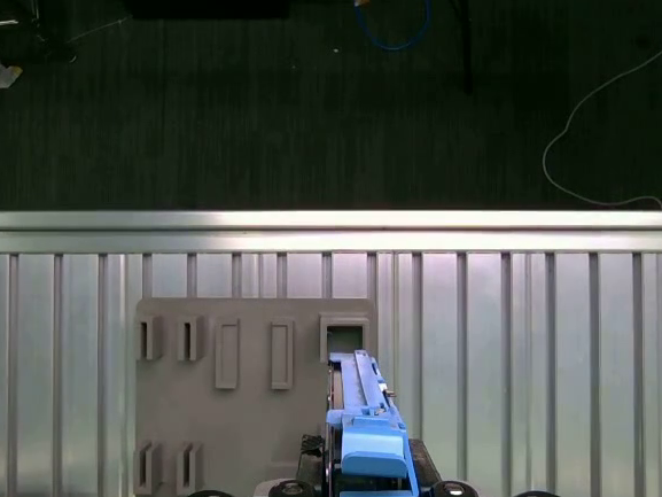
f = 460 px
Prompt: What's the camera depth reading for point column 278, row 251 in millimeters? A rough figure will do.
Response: 401

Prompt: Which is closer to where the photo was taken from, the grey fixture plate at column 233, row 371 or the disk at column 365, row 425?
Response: disk

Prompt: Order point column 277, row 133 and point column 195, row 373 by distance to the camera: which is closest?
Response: point column 195, row 373

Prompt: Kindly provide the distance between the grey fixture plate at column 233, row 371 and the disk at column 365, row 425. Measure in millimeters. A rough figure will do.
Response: 271

